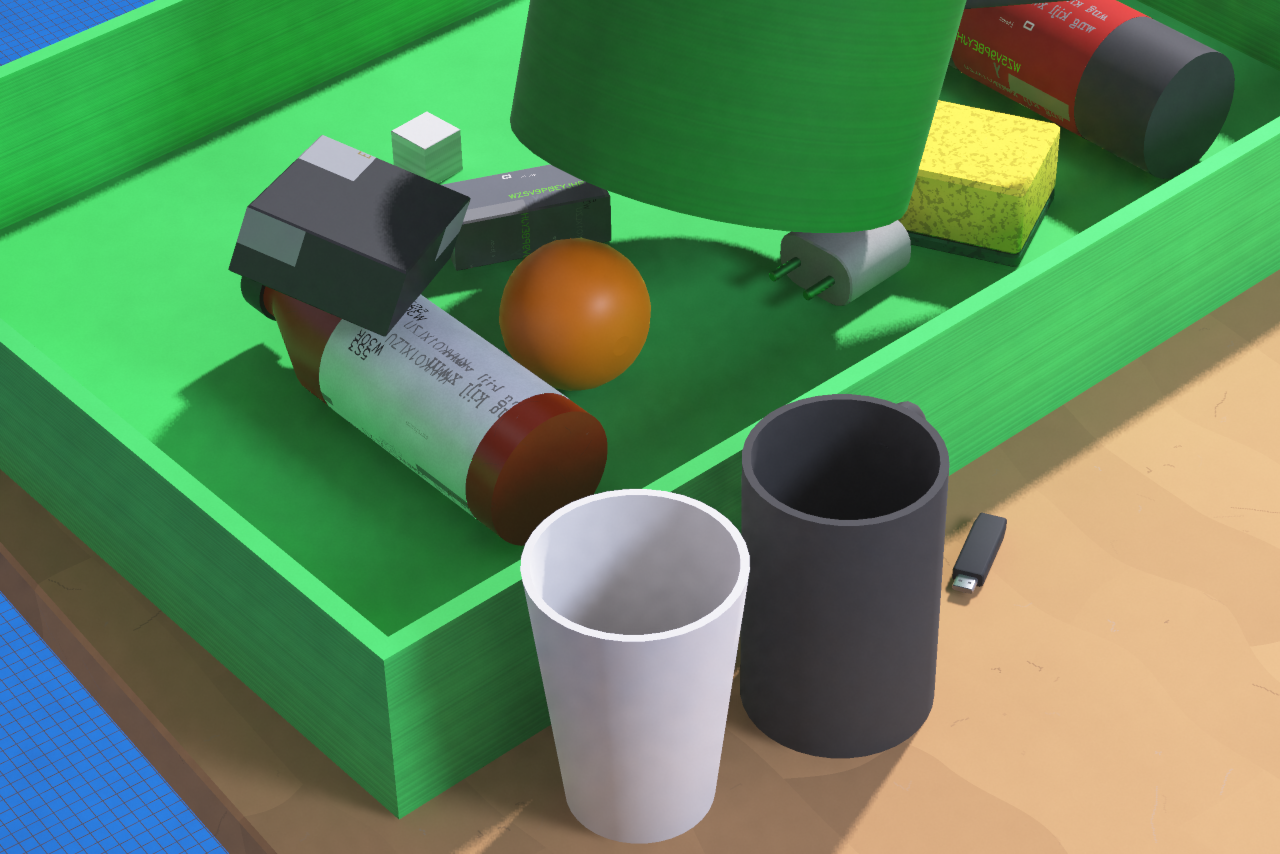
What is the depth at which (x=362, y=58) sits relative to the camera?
4.543 ft

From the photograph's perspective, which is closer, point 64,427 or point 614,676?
point 614,676

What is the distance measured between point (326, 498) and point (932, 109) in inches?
11.10

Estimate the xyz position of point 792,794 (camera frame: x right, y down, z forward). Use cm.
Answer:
(5.3, 12.7, 102.0)

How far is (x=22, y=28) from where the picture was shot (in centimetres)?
320.0

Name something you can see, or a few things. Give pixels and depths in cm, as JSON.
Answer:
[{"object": "box", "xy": [349, 234], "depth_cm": 111.5}, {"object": "bottle", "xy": [447, 409], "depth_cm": 110.3}]

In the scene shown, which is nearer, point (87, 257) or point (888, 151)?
point (888, 151)

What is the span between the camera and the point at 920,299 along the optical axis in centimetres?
123.6

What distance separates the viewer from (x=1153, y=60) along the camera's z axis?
1.271 metres

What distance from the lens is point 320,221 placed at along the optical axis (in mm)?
1116

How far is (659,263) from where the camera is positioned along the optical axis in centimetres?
125.9

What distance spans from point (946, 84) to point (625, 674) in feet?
1.666

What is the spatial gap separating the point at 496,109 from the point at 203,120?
133mm

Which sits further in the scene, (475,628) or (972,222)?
(972,222)

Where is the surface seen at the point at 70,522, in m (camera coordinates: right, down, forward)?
(-0.218, 0.036, 1.130)

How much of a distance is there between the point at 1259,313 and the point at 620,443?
0.913 feet

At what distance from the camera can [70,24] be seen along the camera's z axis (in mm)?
3205

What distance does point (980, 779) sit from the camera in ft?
3.359
